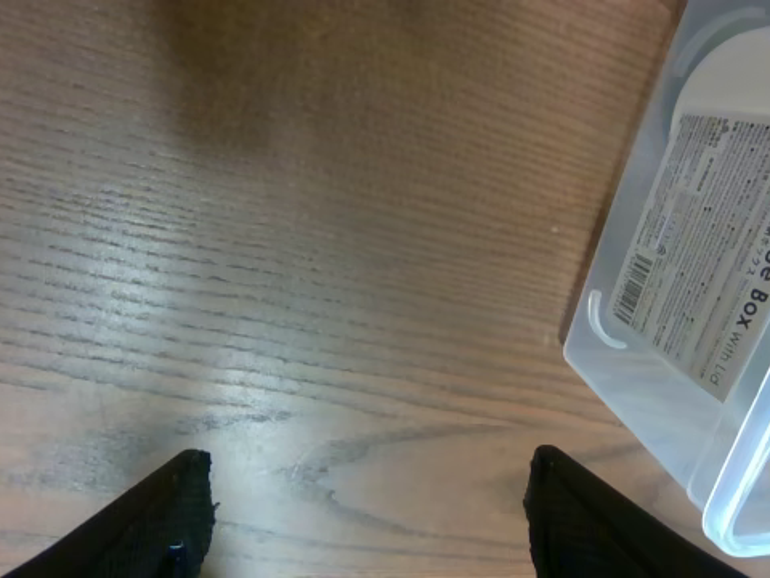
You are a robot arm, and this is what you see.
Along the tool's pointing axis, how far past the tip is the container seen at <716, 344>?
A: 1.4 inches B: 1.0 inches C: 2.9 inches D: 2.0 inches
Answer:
D: 2.0 inches
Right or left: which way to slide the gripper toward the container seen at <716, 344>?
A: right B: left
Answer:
A: right
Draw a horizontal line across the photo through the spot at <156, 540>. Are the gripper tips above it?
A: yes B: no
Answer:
A: yes
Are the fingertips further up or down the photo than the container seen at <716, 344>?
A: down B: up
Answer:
A: down
